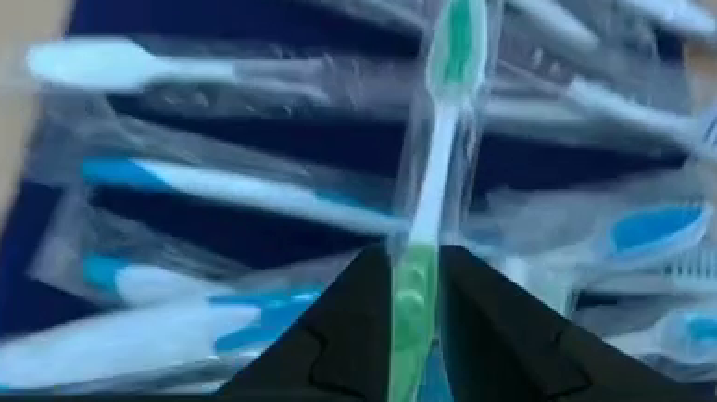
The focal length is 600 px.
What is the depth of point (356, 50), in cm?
17.8
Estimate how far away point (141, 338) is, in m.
0.136
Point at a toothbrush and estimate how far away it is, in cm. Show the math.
Pixel: (134, 341)
Edge pixels: (127, 312), (137, 373)
Size in pixels = √((137 - 127)² + (373 - 312)²) = 62 px
Actual size ≈ 1.4 cm
Distance from the camera = focal length × actual size / size in pixels = 600 × 1.4 / 62 = 13.5 cm
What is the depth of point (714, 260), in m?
0.154
